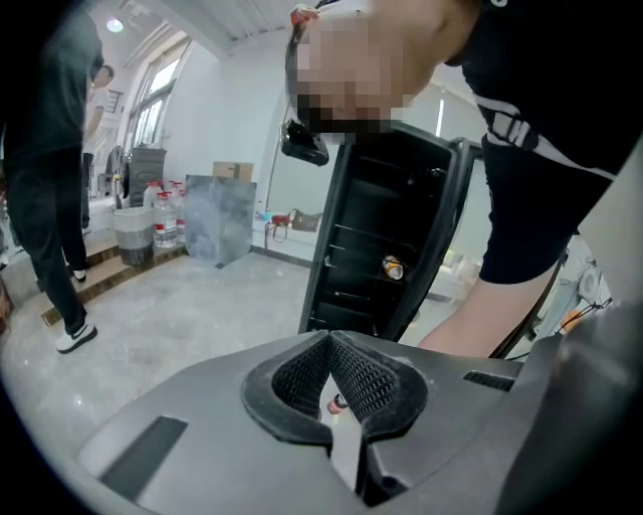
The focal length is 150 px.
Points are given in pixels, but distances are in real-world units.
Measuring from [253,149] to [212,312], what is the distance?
65.02 inches

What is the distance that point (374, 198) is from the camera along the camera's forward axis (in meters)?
0.68

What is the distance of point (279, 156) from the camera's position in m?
1.59

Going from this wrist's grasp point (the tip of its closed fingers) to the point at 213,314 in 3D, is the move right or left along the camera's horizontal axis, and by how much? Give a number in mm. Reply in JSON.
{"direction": "left", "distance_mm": 726}

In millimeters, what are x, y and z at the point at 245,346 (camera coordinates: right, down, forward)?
(-428, 470, 672)

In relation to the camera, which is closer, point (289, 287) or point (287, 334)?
point (287, 334)

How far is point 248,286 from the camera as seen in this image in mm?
1155

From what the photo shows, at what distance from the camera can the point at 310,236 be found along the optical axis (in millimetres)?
1673

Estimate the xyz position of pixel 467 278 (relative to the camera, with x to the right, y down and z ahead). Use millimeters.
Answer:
(1862, 289, 1605)

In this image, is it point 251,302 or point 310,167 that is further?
point 310,167

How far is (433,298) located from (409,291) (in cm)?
162.7

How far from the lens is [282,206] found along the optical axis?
1767 mm

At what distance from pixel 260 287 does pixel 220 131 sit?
1.98 m

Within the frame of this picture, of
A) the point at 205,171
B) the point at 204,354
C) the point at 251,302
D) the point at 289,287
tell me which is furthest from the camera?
the point at 205,171

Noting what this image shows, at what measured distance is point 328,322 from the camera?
0.77 meters

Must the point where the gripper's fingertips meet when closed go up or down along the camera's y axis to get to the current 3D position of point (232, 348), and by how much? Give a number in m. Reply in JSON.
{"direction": "down", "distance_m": 0.419}

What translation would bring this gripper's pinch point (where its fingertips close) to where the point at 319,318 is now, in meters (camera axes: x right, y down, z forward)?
(-0.049, 0.271, 0.655)

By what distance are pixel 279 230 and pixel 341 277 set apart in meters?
1.07

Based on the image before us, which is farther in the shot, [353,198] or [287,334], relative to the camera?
[287,334]

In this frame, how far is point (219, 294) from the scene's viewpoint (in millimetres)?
971

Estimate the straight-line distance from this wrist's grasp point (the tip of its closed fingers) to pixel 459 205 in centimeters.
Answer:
50.0

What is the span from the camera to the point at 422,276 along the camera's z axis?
0.46 metres

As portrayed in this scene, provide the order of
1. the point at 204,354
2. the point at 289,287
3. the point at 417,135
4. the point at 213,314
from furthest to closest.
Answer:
the point at 289,287 > the point at 213,314 > the point at 204,354 > the point at 417,135

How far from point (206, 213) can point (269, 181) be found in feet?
2.82

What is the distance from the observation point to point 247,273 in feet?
4.36

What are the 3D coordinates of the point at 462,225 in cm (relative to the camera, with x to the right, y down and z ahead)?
(163.9, -37.4, 148.4)

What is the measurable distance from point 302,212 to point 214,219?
0.93m
